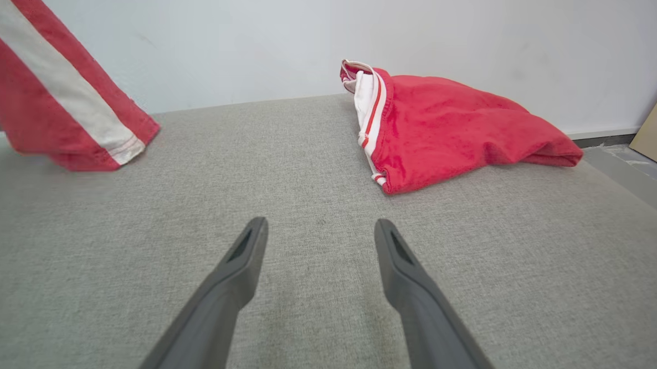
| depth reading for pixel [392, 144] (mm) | 224 |
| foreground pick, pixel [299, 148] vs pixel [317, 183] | pixel [317, 183] |
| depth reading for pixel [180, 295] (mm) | 154 |
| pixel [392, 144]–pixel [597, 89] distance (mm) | 906 |
